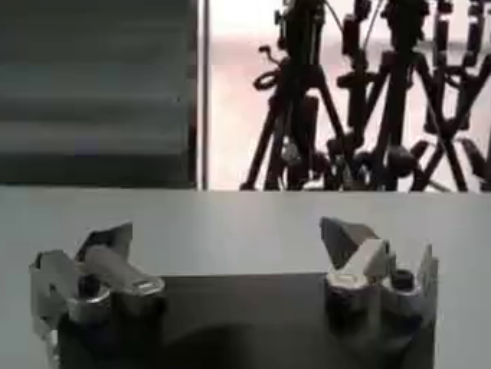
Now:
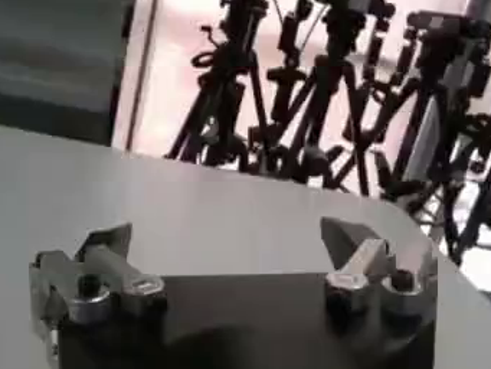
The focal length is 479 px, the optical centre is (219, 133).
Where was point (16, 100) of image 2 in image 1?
[89, 157]
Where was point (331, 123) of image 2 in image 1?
[411, 119]
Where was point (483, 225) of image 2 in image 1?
out of view
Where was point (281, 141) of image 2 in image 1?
[363, 148]
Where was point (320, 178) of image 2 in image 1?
[409, 177]
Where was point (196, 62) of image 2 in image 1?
[259, 85]
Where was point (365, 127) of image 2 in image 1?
[447, 116]
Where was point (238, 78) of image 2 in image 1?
[308, 93]
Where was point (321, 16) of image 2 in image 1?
[379, 12]
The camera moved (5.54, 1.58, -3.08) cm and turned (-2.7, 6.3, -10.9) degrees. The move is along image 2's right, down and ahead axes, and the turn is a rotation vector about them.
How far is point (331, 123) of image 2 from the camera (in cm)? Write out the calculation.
Match in image 1: (411, 119)
Lens distortion: small
Corrected for the turn = (411, 119) rotated by (2.7, -6.3, 10.9) degrees = (354, 128)
Parallax in x = 354 - 331 = 23 px
Pixels from centre = 354 - 219 = 135 px
Depth = (focal length * move right - pixels from centre * move ahead) / parallax = (479 * 5.54 - 135 * (-3.08)) / 23 = (2653.66 - (-415.8)) / 23 = 3069.46 / 23 = 133.5 cm
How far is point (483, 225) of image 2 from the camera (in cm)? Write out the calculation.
Match in image 1: out of view, so can't triangulate
Estimated depth ≈ 136.6 cm
